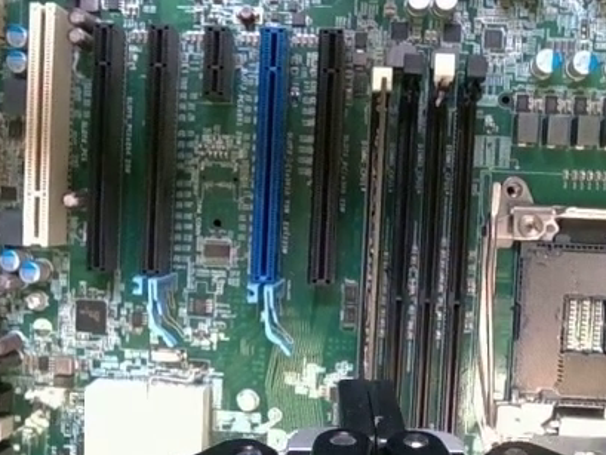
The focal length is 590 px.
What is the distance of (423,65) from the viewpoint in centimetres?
19.0

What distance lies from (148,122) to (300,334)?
0.095 metres

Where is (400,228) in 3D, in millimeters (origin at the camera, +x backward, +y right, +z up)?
(-209, 35, -1)

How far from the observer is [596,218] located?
204 millimetres

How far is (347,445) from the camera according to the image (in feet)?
0.359

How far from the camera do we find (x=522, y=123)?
0.661 ft

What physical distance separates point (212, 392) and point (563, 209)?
0.472ft

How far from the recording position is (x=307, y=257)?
0.215 metres

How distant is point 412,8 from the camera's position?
20.3cm

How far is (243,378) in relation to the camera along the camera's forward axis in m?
0.219

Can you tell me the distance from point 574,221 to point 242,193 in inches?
4.73

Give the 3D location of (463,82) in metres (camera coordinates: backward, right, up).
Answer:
(-0.207, 0.057, 0.052)

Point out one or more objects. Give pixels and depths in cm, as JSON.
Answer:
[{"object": "ram", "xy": [377, 226], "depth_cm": 21.0}, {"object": "empty processor socket", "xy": [583, 314], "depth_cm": 20.5}]

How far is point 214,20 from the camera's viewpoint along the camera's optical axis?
0.710 feet

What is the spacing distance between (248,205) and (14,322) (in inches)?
4.00
